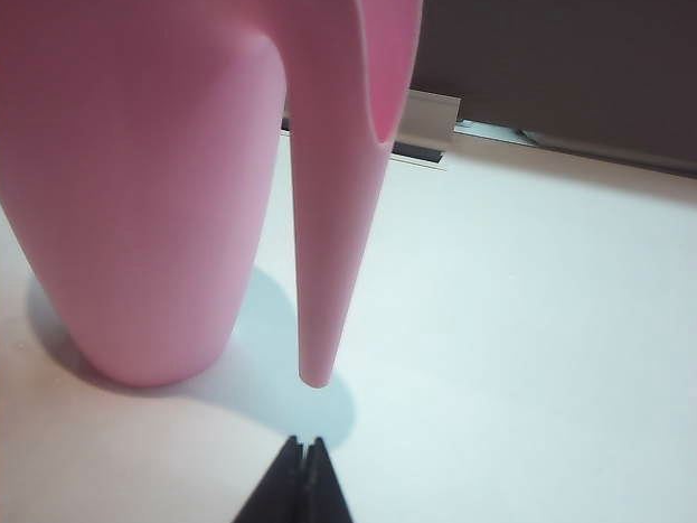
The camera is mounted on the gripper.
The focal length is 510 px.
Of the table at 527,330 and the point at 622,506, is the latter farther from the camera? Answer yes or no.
No
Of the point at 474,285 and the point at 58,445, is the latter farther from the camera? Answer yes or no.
No
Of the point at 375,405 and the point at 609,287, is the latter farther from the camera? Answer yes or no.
Yes
